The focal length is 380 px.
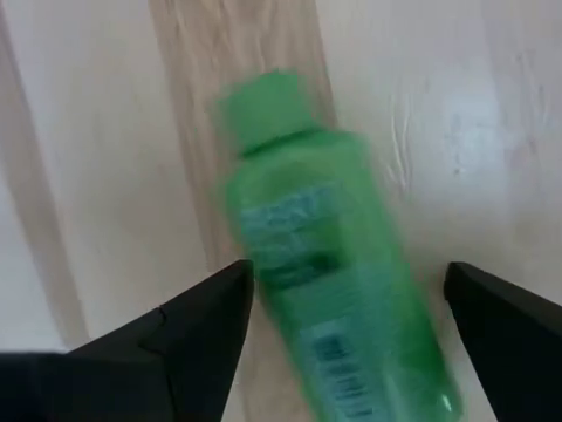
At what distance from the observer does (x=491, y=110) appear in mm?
94

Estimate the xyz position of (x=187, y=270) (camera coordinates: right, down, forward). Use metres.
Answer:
(-0.027, 0.017, 0.115)

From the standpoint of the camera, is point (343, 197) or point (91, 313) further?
point (91, 313)

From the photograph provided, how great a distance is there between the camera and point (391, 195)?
101mm

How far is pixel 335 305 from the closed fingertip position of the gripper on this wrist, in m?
0.023

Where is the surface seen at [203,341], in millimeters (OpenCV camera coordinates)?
(-15, 25, 74)

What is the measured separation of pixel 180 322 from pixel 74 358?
0.094ft

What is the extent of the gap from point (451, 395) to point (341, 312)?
40mm

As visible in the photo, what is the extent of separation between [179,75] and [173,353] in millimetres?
77

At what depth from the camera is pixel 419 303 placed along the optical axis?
0.306ft

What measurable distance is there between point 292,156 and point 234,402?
7.9 cm

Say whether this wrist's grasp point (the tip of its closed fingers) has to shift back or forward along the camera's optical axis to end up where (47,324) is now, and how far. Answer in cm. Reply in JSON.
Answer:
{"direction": "forward", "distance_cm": 1.8}

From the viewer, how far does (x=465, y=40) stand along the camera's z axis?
9.4 centimetres

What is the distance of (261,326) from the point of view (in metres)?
0.113

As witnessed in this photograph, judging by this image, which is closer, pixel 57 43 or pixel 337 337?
pixel 337 337

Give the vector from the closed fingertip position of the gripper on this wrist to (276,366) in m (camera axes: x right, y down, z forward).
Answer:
(-0.022, 0.027, 0.006)

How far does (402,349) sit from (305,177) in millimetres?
47

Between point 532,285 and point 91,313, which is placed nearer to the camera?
point 532,285

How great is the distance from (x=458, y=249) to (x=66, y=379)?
0.302 ft

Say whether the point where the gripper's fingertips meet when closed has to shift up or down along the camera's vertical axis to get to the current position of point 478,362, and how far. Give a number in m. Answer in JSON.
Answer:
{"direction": "down", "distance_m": 0.018}

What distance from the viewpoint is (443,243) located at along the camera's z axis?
100 millimetres

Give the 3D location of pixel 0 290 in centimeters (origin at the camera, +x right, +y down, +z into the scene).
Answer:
(-8.7, 2.5, 12.7)

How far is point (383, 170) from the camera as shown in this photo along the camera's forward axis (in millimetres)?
101

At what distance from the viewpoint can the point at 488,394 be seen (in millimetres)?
83

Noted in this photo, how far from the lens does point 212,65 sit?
0.107m
